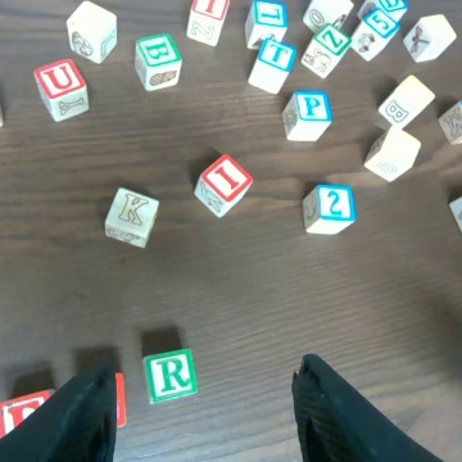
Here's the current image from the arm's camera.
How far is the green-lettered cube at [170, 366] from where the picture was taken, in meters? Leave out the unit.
0.262
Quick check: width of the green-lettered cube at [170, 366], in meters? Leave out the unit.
0.029
